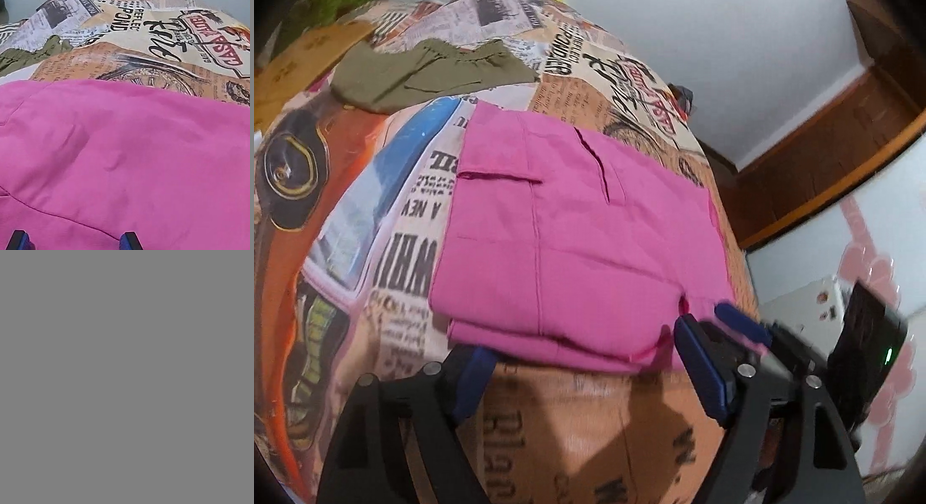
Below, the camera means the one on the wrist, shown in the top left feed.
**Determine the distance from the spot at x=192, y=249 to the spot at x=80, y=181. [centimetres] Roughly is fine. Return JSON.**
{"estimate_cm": 7}

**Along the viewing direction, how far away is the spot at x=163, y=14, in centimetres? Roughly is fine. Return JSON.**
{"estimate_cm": 63}

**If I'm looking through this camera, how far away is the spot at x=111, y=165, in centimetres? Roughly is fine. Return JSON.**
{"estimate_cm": 15}

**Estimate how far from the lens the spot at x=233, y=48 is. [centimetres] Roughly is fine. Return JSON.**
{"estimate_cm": 44}

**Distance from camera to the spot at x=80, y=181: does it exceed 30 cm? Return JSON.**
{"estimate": false}

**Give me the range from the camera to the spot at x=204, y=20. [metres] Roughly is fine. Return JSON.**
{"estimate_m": 0.55}

